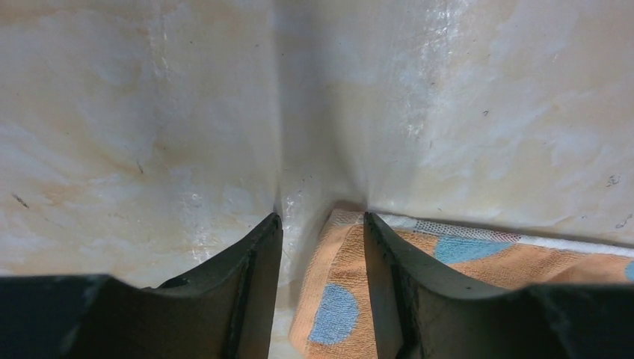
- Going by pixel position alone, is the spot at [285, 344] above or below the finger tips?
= below
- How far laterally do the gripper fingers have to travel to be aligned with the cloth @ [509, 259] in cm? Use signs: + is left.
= -10.3
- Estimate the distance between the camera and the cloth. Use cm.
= 17.6
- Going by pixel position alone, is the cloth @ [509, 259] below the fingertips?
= yes
